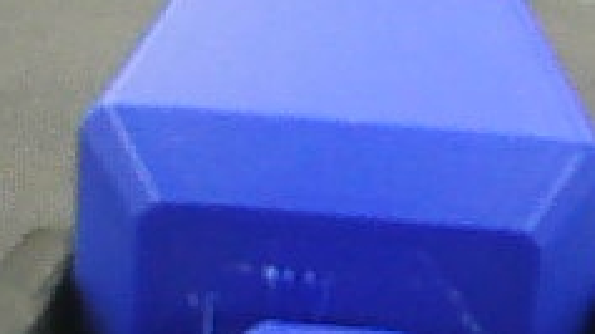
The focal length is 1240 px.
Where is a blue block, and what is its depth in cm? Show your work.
Location: (355, 149)
Edge pixels: (73, 272), (591, 311)
Span in the image = √((591 - 73)² + (311 - 272)²) = 519 px
True span ≈ 4.5 cm
Distance from the camera = focal length · true span / span in the image = 1240 · 4.5 / 519 = 10.8 cm
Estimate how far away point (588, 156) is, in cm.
10.6
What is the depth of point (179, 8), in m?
0.14
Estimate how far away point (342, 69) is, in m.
0.12
